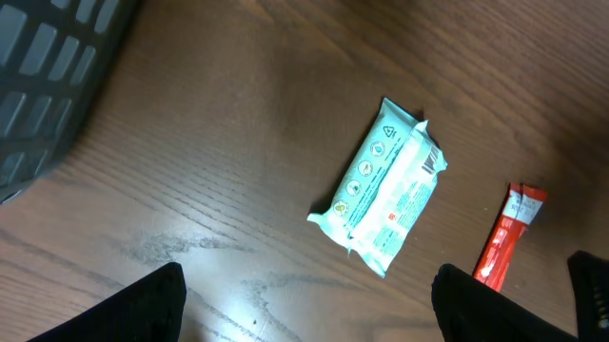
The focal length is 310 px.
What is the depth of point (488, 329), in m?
0.07
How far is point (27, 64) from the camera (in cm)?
14.6
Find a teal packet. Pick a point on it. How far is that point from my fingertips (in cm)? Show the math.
Where the fingertips would meet: at (303, 280), depth ≈ 9.5 cm
Teal packet: at (390, 180), depth ≈ 25.3 cm
Ahead = object depth - fingertip depth = 25.3 - 9.5 = 15.8 cm
Right of the fingertips ≈ 7.0 cm
Down from the fingertips ≈ -2.6 cm
Total distance = √(ahead² + right² + down²) = √(15.8² + 7.0² + (-2.6)²) = 17.5 cm
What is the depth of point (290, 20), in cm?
25.4
